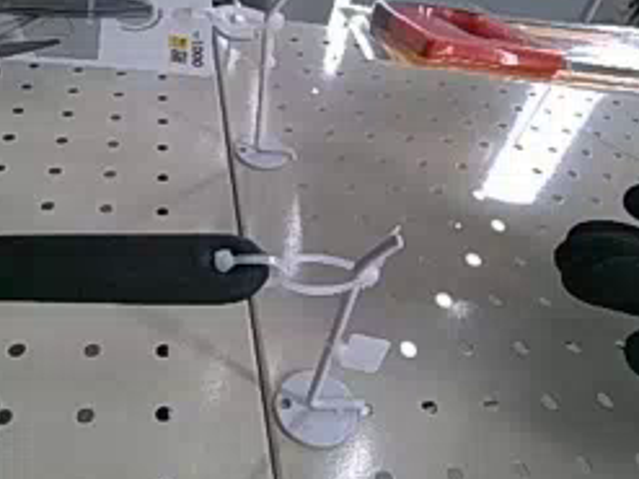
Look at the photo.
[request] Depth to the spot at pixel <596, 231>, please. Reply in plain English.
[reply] Looking through the camera, the spot at pixel <596, 231> is about 23.6 cm away.
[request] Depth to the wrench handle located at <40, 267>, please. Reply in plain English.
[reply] Looking through the camera, the wrench handle located at <40, 267> is about 13.2 cm away.
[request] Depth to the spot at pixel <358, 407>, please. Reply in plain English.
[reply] Looking through the camera, the spot at pixel <358, 407> is about 23.1 cm away.
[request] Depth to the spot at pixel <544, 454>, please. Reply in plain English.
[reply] Looking through the camera, the spot at pixel <544, 454> is about 24.2 cm away.
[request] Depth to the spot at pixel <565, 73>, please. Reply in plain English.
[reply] Looking through the camera, the spot at pixel <565, 73> is about 31.4 cm away.
